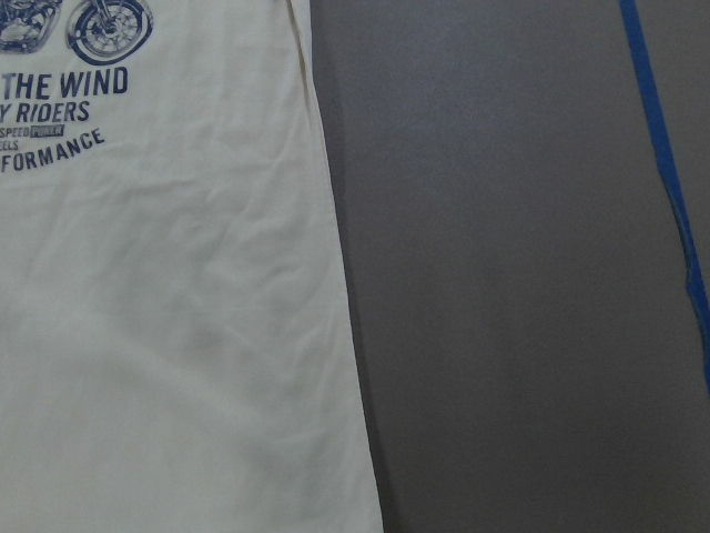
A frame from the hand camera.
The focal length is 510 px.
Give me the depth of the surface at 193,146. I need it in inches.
11.2 inches or so.
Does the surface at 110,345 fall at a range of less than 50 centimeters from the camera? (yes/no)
Yes.
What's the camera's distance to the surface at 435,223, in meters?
0.272 meters or so.
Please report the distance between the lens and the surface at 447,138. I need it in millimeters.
285 millimeters from the camera.
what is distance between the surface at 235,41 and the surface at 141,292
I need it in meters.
roughly 0.157 meters
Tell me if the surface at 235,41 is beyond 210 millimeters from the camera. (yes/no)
Yes.
